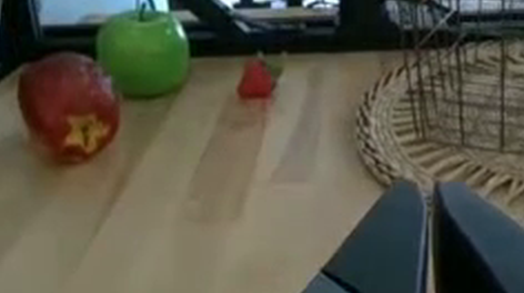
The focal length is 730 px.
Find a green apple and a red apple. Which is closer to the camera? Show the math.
Green apple: pixel (143, 45), depth ~ 62.0 cm
Red apple: pixel (69, 105), depth ~ 50.8 cm
Comparison: 50.8 < 62.0
Closer: red apple
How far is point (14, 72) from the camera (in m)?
0.719
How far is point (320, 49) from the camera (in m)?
0.740
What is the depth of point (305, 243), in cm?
42.1
